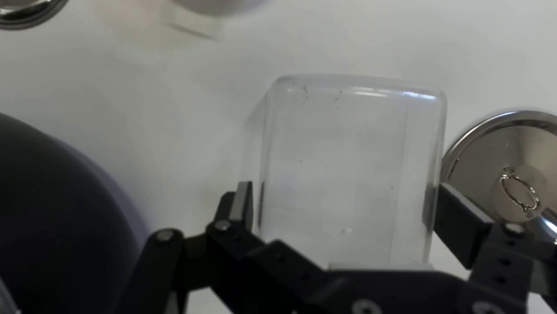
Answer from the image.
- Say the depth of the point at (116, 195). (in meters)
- 0.216 m
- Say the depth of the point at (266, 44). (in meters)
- 0.201 m
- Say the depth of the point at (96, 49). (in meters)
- 0.205 m
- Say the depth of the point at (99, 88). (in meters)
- 0.208 m
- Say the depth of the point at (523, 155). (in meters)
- 0.200 m
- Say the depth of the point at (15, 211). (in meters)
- 0.136 m
